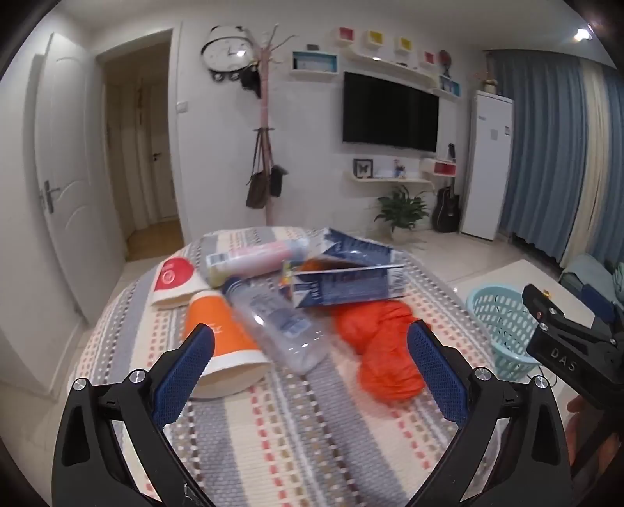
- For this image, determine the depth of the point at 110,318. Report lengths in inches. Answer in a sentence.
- The point at 110,318 is at a depth of 10.3 in.
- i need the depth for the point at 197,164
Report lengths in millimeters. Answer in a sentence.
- The point at 197,164 sits 1565 mm from the camera.
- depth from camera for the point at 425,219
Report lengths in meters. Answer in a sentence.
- The z-distance from the camera to the point at 425,219 is 2.456 m.
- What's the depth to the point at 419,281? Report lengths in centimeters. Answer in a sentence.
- The point at 419,281 appears at a camera distance of 36.7 cm.
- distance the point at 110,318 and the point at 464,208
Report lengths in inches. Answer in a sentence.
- The point at 110,318 and the point at 464,208 are 116.7 in apart.
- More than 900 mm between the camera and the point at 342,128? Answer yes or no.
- yes
